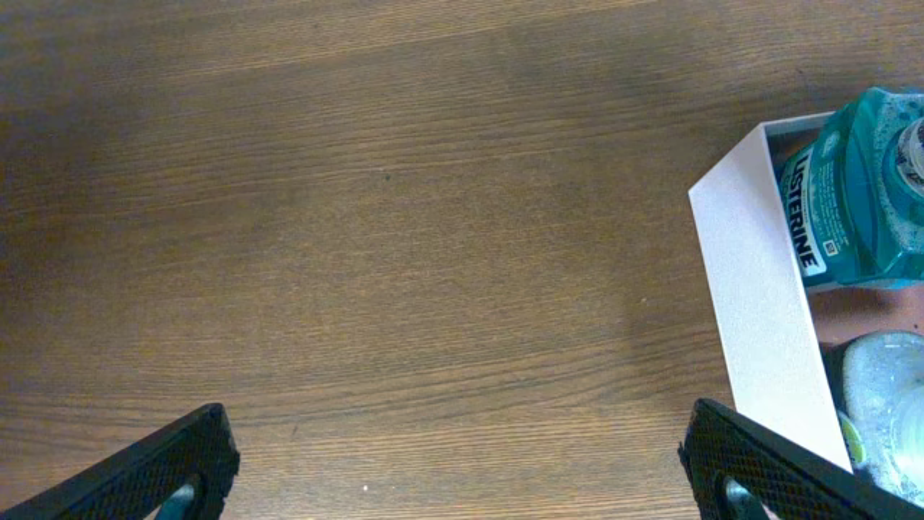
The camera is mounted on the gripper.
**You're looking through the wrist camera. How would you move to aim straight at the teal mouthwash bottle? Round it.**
right 15 cm, up 2 cm

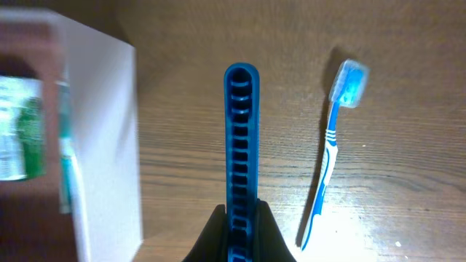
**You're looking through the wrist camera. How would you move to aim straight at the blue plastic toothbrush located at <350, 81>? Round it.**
right 10 cm, up 3 cm

